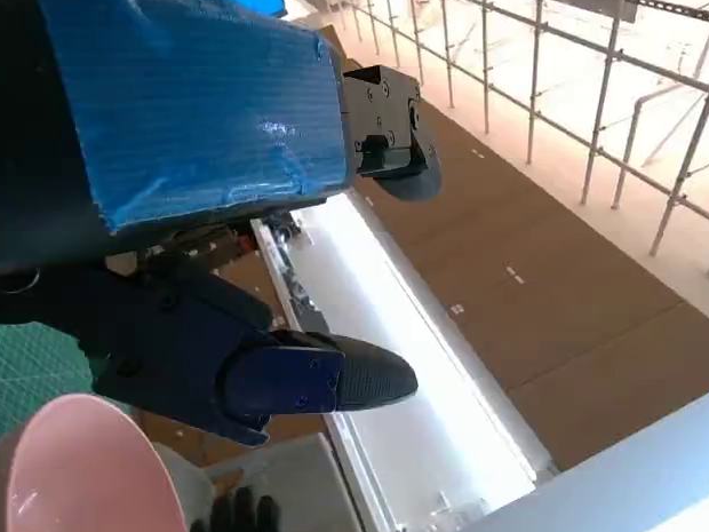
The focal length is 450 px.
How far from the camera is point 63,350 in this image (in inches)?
19.50

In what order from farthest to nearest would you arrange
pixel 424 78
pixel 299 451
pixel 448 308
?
pixel 424 78 > pixel 448 308 > pixel 299 451

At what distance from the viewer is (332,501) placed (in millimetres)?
1424

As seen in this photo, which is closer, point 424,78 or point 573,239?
point 573,239

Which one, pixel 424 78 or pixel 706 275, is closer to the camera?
pixel 706 275

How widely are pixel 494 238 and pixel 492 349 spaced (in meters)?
0.71

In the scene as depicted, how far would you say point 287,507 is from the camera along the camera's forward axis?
141.7cm

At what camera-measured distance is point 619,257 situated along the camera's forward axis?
2120 mm

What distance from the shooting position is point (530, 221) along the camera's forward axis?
2.46 m

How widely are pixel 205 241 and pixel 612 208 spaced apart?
253.2 cm

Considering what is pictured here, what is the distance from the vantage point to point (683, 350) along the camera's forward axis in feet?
5.69

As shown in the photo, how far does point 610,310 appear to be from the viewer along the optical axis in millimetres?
1943

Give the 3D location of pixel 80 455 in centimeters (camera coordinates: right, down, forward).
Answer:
(-19.5, 13.5, 31.5)

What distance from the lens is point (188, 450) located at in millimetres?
1763

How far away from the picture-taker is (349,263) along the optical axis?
289.0 centimetres

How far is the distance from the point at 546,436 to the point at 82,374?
163.8cm

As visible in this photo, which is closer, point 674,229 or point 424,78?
point 674,229

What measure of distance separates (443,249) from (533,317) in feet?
2.16

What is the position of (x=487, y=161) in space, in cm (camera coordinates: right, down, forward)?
(87.3, -68.1, 294.2)

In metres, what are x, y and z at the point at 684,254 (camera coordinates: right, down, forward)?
(1.746, -0.061, 2.356)

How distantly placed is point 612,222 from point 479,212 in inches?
31.78

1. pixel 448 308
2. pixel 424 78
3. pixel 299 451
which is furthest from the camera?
pixel 424 78

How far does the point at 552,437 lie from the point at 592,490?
0.87 metres
